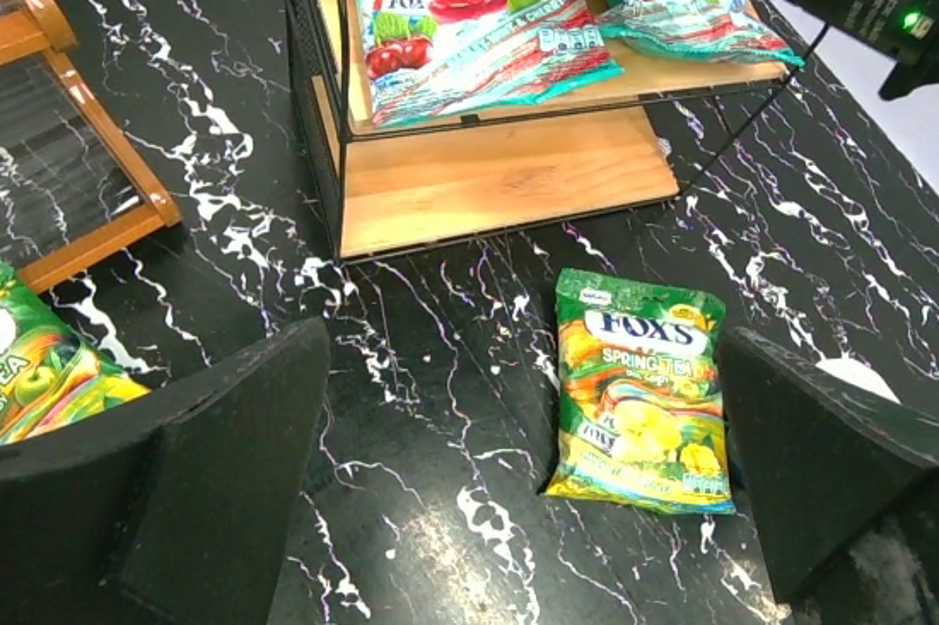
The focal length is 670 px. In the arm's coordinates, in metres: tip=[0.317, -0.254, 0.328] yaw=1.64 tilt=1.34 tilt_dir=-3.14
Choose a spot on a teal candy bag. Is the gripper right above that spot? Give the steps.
Teal candy bag: pixel (477, 21)
Going straight down, the gripper lands at: (387, 497)
Error right in the image ≈ 0.002 m
Error up in the image ≈ 0.202 m
Image right, in the arm's axes = (cos(yaw), sin(yaw)) = (cos(1.64), sin(1.64)) = (-0.069, 0.998)
Image up, in the arm's axes = (-sin(yaw), cos(yaw)) = (-0.998, -0.069)
Move = error right × image right + error up × image up = 0.002 × (-0.069, 0.998) + 0.202 × (-0.998, -0.069) = (-0.202, -0.012) m
Target = tip + move = (0.317, -0.254) + (-0.202, -0.012) = (0.115, -0.266) m
Distance to move = √((-0.202)² + (-0.012)²) = 0.202 m
Lined up (within 0.02 m)? 0.202 ≥ 0.02, so no
